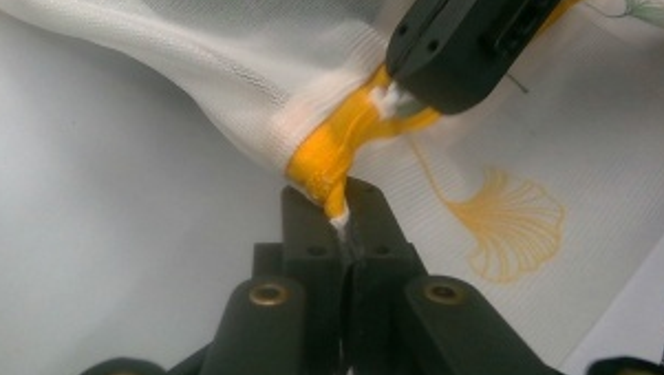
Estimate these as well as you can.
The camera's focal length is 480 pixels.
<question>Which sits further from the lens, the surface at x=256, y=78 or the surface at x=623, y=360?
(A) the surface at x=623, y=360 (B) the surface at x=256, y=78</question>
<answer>B</answer>
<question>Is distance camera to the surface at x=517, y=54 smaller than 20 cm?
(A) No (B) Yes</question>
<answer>B</answer>
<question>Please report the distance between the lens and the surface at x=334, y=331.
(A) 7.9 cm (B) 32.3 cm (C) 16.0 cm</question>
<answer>A</answer>
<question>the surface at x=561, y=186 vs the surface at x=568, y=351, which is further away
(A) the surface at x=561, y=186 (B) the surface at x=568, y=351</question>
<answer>A</answer>
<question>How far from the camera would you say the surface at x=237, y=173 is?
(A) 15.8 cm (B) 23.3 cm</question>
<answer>A</answer>
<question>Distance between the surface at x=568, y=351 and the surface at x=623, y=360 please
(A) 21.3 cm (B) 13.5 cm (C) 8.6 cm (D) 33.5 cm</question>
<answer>C</answer>
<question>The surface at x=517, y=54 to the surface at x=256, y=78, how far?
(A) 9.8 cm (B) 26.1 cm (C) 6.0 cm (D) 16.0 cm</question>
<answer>C</answer>
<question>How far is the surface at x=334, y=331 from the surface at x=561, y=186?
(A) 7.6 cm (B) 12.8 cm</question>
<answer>B</answer>
